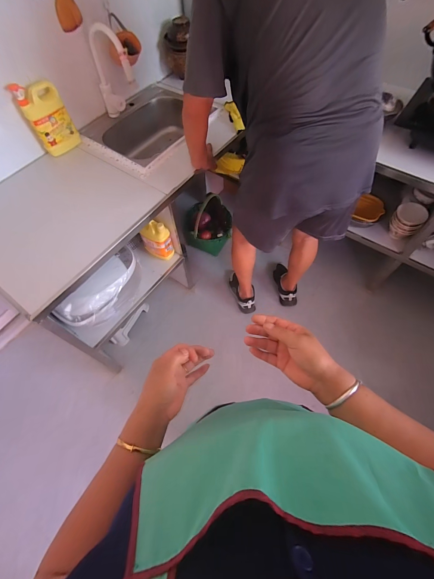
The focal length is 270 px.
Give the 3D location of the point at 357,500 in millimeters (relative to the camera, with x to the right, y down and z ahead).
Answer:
(95, 142, 180)

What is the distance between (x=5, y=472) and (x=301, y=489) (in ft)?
5.162

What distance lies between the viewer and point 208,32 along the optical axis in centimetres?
60.7

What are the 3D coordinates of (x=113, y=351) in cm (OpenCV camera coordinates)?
(-56.5, 33.9, 146.4)

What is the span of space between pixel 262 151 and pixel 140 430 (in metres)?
0.696

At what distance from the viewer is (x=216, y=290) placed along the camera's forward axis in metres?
1.588

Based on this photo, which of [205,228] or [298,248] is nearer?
[298,248]

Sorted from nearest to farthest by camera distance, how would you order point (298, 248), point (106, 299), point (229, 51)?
1. point (229, 51)
2. point (106, 299)
3. point (298, 248)

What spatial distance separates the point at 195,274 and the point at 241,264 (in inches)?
16.88

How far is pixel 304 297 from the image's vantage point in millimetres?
1544

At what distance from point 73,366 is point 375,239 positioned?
5.520 ft

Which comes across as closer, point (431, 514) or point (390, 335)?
point (431, 514)

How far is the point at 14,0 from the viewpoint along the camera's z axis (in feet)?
2.909

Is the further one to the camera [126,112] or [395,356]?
[395,356]

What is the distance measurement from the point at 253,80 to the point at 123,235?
57.8 centimetres

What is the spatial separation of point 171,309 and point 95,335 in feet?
1.529

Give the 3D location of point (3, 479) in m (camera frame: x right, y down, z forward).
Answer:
(-0.945, 0.844, 1.191)

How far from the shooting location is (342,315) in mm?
1541

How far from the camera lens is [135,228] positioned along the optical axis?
92.9 cm

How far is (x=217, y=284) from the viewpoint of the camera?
1600 mm

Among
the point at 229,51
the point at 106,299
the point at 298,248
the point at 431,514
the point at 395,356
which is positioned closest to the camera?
the point at 431,514

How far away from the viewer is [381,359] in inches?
58.43

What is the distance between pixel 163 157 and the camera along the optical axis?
3.626 ft
